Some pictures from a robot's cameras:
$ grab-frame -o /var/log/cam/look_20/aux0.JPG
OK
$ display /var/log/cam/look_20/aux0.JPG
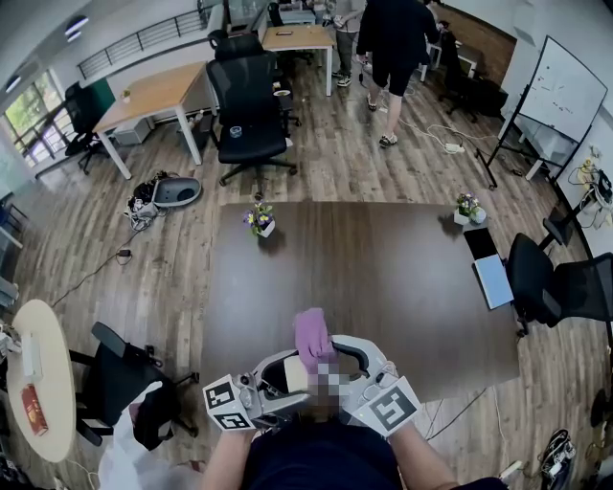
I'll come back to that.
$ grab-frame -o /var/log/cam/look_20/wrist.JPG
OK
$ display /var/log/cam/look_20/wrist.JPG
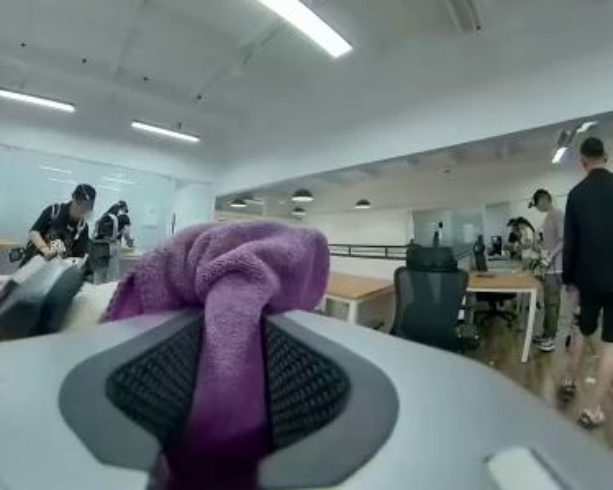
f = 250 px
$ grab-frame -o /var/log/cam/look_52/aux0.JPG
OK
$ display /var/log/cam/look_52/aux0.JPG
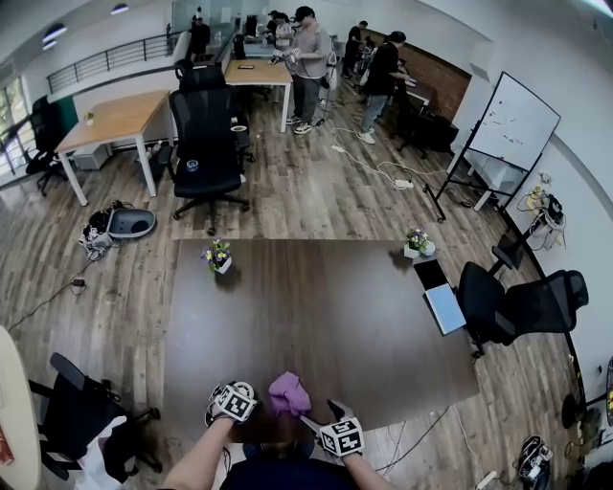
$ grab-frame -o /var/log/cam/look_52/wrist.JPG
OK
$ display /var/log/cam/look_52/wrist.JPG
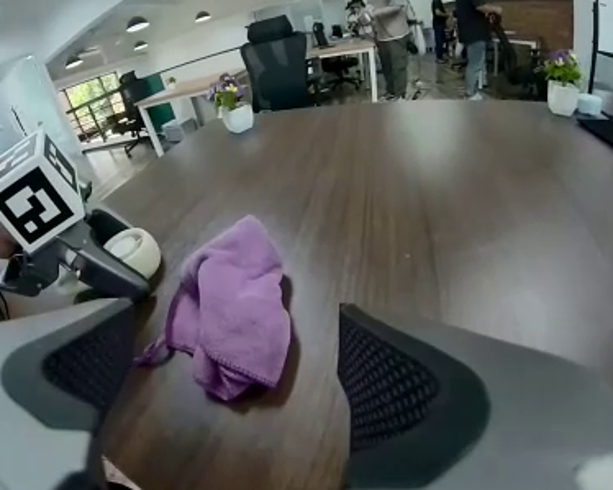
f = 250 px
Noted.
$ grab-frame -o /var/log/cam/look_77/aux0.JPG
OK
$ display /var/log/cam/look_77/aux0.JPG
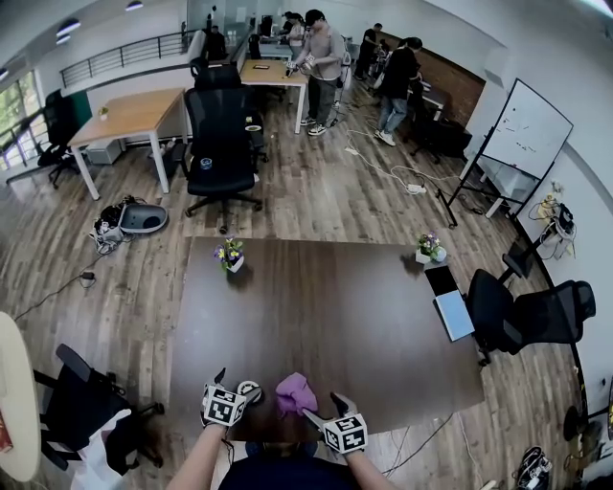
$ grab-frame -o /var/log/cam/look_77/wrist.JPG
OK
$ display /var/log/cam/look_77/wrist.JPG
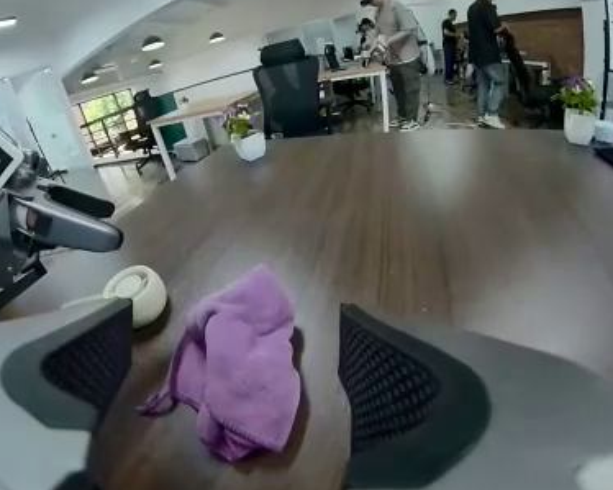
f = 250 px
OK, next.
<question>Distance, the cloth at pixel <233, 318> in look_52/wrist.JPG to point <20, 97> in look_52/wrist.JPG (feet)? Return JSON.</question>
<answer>{"value_ft": 19.4}</answer>
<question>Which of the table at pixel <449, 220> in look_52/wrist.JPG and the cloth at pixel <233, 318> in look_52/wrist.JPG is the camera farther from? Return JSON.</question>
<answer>{"value": "table"}</answer>
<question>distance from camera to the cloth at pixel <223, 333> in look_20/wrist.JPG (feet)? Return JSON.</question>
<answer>{"value_ft": 0.3}</answer>
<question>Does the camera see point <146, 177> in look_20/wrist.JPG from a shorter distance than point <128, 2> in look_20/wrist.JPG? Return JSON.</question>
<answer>{"value": false}</answer>
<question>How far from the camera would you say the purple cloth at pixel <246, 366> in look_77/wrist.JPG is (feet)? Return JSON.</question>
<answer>{"value_ft": 0.6}</answer>
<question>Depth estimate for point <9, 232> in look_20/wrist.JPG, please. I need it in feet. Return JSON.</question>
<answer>{"value_ft": 7.4}</answer>
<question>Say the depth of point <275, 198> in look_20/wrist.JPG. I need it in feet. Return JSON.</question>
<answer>{"value_ft": 14.8}</answer>
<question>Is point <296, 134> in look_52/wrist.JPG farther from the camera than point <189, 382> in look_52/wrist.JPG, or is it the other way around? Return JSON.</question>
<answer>{"value": "point <296, 134> in look_52/wrist.JPG"}</answer>
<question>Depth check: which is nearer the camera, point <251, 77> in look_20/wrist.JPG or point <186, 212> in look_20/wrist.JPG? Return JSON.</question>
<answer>{"value": "point <251, 77> in look_20/wrist.JPG"}</answer>
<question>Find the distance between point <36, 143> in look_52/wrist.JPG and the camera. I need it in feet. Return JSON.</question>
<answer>{"value_ft": 0.4}</answer>
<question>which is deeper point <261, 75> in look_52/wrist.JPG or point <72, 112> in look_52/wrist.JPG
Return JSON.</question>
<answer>{"value": "point <72, 112> in look_52/wrist.JPG"}</answer>
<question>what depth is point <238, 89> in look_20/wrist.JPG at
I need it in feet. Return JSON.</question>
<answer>{"value_ft": 10.5}</answer>
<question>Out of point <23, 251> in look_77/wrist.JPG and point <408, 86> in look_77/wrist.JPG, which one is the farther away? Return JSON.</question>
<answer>{"value": "point <408, 86> in look_77/wrist.JPG"}</answer>
